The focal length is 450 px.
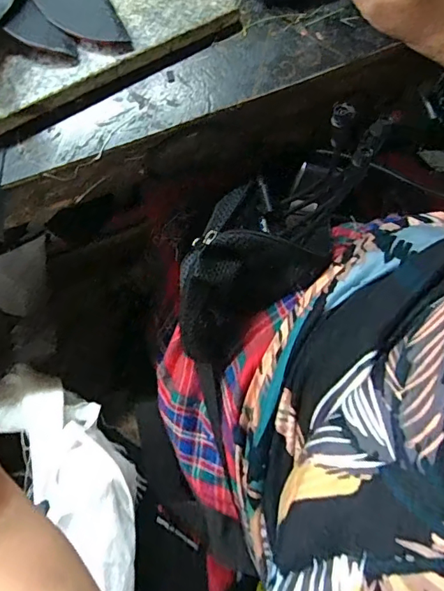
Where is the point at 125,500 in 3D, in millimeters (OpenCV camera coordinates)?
(-81, 148, 436)

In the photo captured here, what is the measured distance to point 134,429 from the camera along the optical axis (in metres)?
0.558

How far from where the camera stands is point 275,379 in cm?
35.5

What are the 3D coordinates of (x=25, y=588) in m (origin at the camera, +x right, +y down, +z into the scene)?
(-0.074, 0.098, 0.207)

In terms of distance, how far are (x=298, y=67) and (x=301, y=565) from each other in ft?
1.007

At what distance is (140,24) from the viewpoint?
0.318 metres

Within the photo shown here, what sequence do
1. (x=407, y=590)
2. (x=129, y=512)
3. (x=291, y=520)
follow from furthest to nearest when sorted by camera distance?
1. (x=129, y=512)
2. (x=291, y=520)
3. (x=407, y=590)

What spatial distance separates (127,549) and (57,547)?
0.176m

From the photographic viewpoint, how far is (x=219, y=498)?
0.456m

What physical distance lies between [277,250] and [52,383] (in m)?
0.290

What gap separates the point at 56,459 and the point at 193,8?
16.42 inches

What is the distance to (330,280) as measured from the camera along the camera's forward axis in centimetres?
35.9

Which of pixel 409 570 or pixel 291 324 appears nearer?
pixel 409 570

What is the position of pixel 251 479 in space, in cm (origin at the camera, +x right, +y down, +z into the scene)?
(1.6, 10.7, 35.7)

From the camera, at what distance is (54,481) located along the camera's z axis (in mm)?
458

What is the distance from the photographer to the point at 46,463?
1.534ft

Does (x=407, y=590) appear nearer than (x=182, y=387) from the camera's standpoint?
Yes

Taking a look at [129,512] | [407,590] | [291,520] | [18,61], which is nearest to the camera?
[407,590]

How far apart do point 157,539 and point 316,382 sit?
29.8cm

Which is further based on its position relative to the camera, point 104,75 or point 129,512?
point 129,512

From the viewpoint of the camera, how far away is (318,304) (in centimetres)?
35.0

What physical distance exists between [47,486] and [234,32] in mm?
429

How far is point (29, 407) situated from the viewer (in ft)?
1.607
